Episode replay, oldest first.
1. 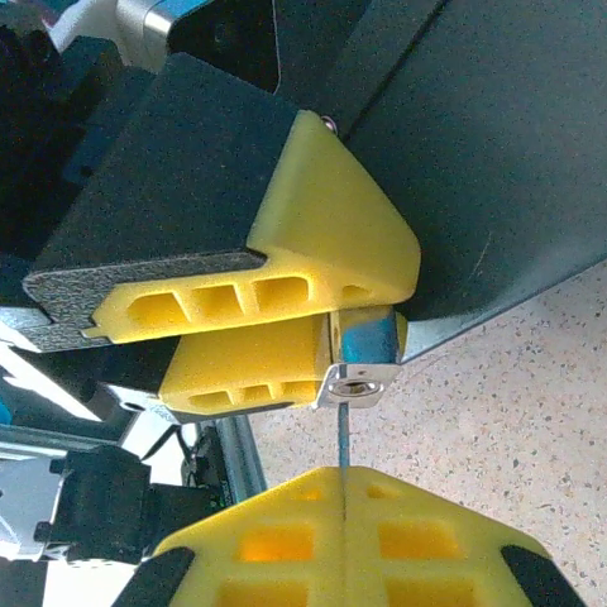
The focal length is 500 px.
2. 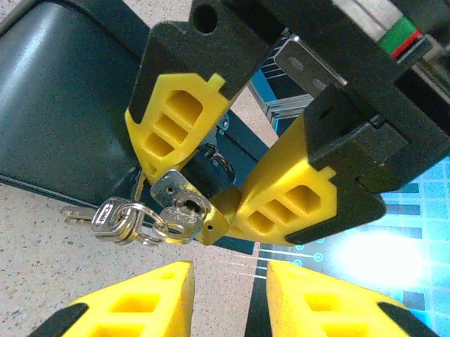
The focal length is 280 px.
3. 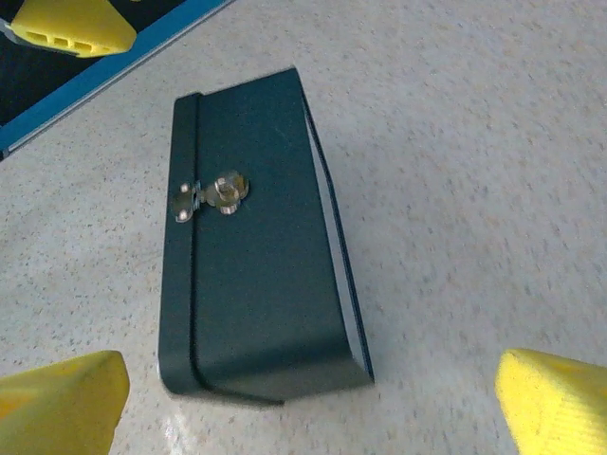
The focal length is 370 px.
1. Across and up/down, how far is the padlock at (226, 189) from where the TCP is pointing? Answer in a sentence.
To aim the arm at the padlock at (226, 189), jog it 1.5 inches left and 0.5 inches up.
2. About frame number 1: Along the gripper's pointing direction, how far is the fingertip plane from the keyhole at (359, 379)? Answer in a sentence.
The axial distance from the jaws to the keyhole at (359, 379) is 0.9 inches.
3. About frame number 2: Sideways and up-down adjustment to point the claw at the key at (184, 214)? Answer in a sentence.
Lining up the fingers on the key at (184, 214) means moving them 0.7 inches left and 0.5 inches up.
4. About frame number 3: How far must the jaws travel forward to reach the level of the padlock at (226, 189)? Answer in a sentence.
Along the gripper's pointing direction, the padlock at (226, 189) lies ahead of the fingertips by 3.8 inches.
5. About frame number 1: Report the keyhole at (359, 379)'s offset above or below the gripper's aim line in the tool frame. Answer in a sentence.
For the arm to point straight at the keyhole at (359, 379), its up/down shift in the gripper's own frame is 0.4 inches up.
